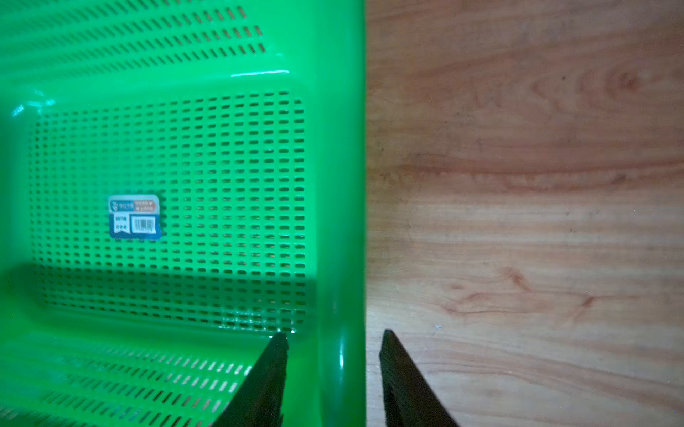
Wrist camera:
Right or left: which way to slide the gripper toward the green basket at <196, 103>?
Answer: left
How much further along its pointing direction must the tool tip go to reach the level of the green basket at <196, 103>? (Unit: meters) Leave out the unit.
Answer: 0.143
